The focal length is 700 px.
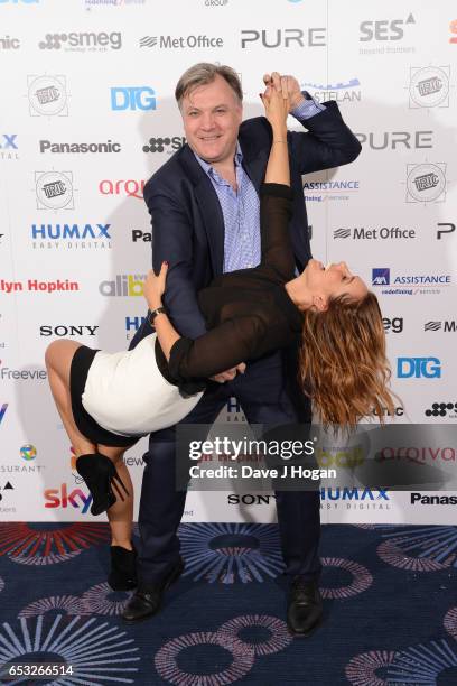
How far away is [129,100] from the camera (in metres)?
3.25

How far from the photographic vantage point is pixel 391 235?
11.0 feet

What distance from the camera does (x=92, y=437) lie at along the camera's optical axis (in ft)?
9.21

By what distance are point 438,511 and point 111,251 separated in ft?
7.06

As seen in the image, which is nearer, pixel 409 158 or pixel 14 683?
pixel 14 683

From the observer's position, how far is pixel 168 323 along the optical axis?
2.53 meters

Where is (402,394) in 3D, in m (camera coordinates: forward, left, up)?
(3.56, -0.88, -0.26)

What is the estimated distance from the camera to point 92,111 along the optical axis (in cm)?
327

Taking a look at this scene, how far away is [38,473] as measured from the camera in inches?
149

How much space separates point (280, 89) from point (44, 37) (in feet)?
3.92

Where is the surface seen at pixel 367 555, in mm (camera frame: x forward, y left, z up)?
(3404, -677, -1031)

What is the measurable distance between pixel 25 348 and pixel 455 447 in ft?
7.48

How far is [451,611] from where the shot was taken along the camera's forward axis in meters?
2.95

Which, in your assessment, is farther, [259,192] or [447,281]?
[447,281]

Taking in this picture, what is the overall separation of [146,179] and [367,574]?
83.5 inches

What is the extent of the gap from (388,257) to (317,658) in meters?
1.81

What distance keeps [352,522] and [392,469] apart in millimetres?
366

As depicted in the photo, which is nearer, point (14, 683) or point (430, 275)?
point (14, 683)

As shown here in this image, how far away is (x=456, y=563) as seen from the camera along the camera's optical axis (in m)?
3.31

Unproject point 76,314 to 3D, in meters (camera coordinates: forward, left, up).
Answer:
(3.54, 0.77, 0.14)

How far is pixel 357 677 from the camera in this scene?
260 cm
